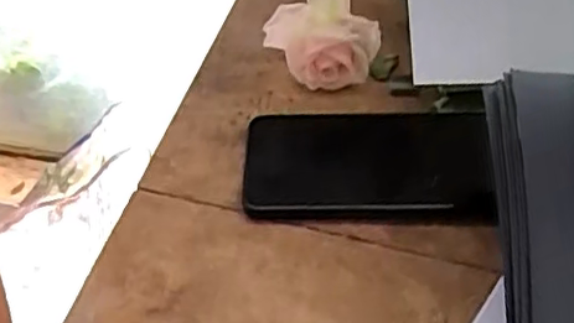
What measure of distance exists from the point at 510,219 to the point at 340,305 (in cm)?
11.6

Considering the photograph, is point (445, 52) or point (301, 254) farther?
point (445, 52)

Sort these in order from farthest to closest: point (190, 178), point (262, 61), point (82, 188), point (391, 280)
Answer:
point (82, 188), point (262, 61), point (190, 178), point (391, 280)

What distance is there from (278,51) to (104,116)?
3.252ft

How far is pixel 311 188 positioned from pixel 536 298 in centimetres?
16.7

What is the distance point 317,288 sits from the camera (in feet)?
1.343

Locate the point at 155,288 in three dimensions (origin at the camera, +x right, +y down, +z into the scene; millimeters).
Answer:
(-71, 69, 412)

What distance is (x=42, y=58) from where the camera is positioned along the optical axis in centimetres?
143.8

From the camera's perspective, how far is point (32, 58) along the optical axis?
1440 mm

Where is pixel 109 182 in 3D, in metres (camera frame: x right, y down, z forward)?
(-0.307, 0.036, 1.322)

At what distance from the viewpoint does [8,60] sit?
4.823ft

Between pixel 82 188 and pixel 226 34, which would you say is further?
pixel 82 188

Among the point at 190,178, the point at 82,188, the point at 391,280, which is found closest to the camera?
the point at 391,280

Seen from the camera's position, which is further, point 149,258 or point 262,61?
point 262,61

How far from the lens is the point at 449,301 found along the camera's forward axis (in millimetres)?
397

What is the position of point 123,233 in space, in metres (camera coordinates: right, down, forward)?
(-0.093, 0.041, 0.436)

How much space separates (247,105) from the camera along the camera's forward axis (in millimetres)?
487

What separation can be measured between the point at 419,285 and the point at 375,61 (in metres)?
0.161

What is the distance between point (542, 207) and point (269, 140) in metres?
0.187

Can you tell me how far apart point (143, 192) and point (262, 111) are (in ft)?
0.299

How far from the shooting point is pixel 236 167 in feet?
1.499

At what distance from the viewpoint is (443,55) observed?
0.586 metres

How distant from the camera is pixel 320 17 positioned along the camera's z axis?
49.1 cm
